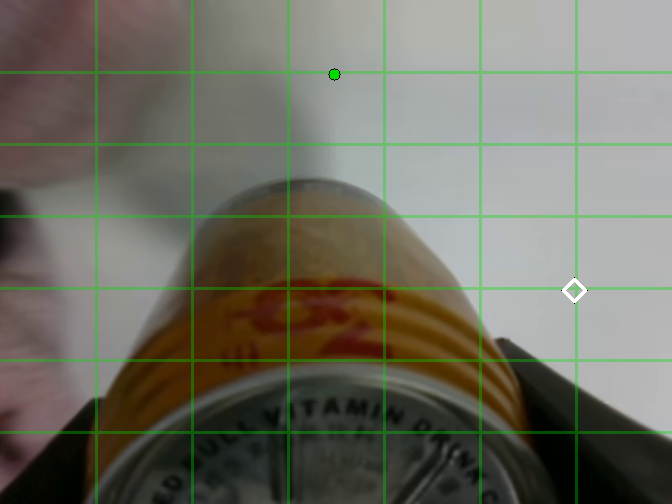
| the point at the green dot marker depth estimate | 18 cm |
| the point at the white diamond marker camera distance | 20 cm |
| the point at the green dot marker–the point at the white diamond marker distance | 10 cm |
